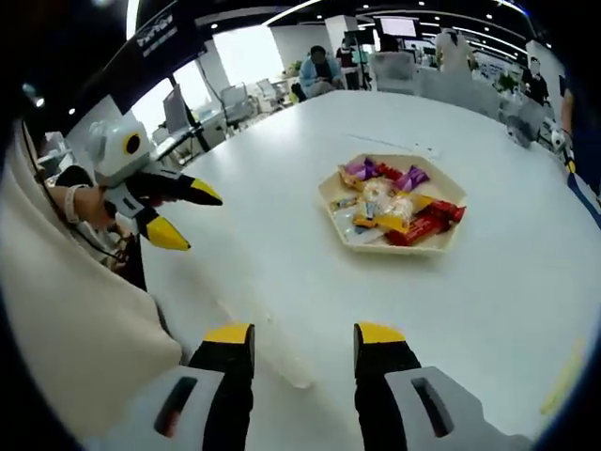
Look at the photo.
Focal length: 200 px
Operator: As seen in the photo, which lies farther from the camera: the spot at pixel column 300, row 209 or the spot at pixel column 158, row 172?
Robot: The spot at pixel column 300, row 209.
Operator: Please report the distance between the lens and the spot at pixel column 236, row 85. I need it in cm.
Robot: 223.6 cm.
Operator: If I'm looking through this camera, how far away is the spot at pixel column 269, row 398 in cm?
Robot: 14.2 cm.
